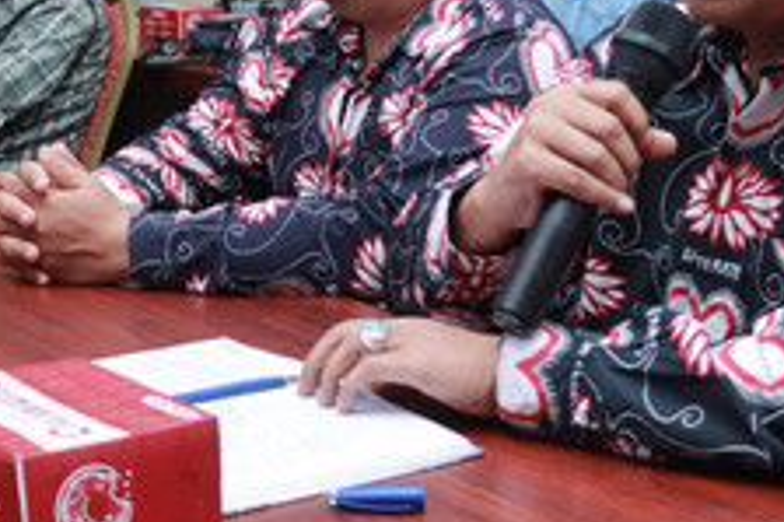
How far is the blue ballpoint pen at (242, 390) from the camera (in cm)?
131.1
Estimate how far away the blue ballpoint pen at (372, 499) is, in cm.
105.4
